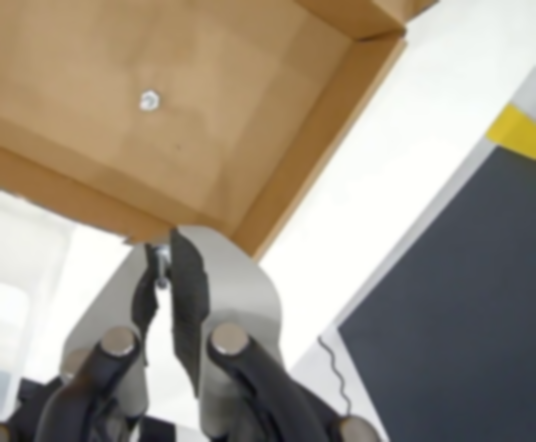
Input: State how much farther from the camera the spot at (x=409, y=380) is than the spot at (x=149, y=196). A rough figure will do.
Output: 678 millimetres
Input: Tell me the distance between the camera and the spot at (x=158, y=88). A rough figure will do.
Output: 283 millimetres
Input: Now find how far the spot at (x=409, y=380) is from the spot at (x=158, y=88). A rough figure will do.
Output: 994 millimetres
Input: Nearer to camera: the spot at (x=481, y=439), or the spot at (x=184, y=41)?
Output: the spot at (x=184, y=41)
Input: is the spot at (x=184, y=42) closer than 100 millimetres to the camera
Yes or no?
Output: no
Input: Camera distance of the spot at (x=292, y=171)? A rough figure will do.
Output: 290 millimetres
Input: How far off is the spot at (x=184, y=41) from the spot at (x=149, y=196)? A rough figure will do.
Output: 128 millimetres
